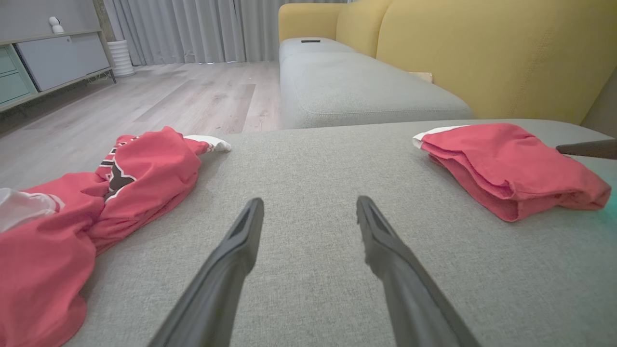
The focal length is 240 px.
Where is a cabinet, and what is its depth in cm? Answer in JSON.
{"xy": [58, 58], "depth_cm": 170.3}
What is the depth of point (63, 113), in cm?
167.1
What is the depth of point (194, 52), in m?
3.312
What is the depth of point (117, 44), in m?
2.504
